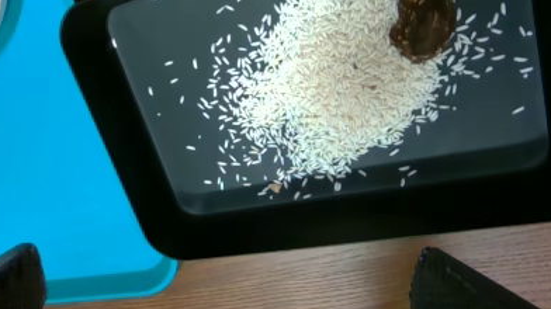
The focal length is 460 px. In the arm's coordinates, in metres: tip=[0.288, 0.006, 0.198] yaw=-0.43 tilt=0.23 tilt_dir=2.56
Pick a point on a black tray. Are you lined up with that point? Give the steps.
Black tray: pixel (515, 174)
Going straight down, the gripper lands at: (303, 36)
Offset right in the picture ≈ 0.135 m
Offset up in the picture ≈ -0.078 m
Picture right, in the arm's axes = (cos(yaw), sin(yaw)) = (cos(-0.43), sin(-0.43)) = (0.909, -0.417)
Picture up, in the arm's axes = (-sin(yaw), cos(yaw)) = (0.417, 0.909)
Move = offset right × picture right + offset up × picture up = 0.135 × (0.909, -0.417) + (-0.078) × (0.417, 0.909) = (0.090, -0.127) m
New position = tip + move = (0.288, 0.006) + (0.090, -0.127) = (0.378, -0.121) m
Distance to move = √(0.090² + (-0.127)²) = 0.156 m
Lined up (within 0.02 m)? 0.156 ≥ 0.02, so no
